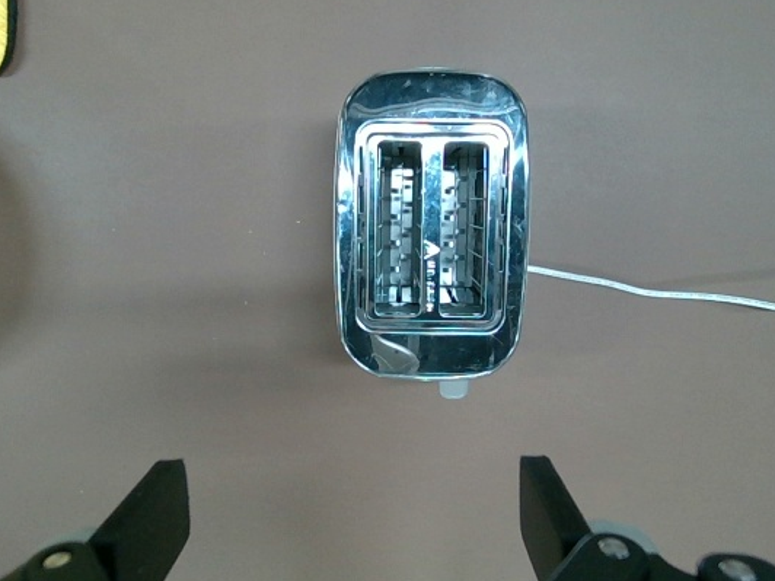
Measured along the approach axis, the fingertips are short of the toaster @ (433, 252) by 29 centimetres.
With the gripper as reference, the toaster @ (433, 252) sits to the right.
